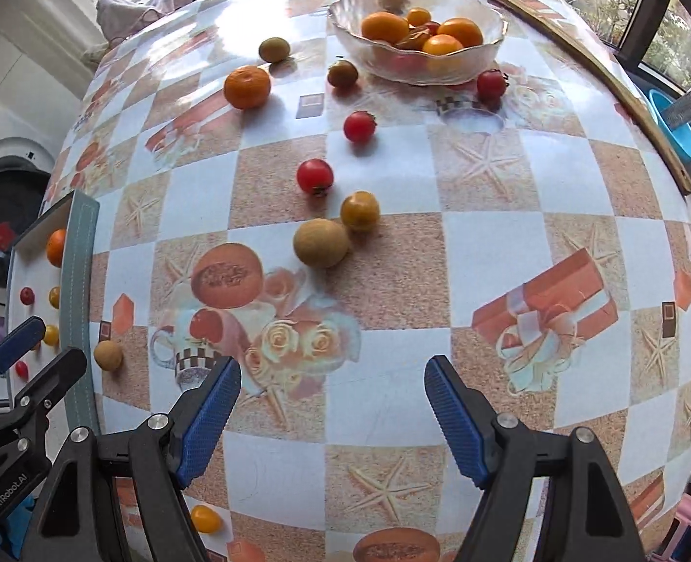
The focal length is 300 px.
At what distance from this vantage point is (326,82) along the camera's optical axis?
0.631ft

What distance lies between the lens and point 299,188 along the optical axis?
0.581 ft

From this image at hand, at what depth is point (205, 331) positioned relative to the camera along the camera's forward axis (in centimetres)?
17.0

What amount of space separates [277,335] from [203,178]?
0.422 feet

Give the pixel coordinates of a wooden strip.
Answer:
[582,48]

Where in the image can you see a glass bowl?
(461, 70)

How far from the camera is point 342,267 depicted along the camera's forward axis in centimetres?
16.3

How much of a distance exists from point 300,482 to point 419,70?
0.257 meters

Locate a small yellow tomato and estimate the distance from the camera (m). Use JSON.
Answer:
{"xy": [205, 517], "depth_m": 0.133}

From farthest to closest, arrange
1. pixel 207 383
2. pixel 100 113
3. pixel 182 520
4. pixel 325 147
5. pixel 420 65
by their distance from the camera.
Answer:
pixel 100 113 > pixel 325 147 > pixel 420 65 > pixel 207 383 > pixel 182 520

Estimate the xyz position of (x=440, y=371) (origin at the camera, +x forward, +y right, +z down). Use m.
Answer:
(0.097, 0.033, 0.031)

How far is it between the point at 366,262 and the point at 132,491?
26.8cm

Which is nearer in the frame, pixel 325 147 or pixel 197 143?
pixel 325 147

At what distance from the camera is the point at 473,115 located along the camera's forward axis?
167 millimetres

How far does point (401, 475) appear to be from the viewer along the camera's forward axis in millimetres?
135

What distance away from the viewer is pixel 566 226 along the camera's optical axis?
5.67 inches

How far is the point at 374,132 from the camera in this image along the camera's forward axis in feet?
0.578

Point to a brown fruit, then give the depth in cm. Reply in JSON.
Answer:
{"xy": [343, 72], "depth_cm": 17.3}

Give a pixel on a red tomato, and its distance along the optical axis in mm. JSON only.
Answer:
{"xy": [491, 83], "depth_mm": 153}

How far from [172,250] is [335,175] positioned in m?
0.124

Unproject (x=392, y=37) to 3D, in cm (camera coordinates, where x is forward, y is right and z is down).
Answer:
(16.6, 3.8, -18.1)

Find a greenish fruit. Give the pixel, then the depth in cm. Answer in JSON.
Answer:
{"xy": [274, 48], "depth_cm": 19.0}

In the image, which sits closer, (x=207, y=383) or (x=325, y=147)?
(x=207, y=383)
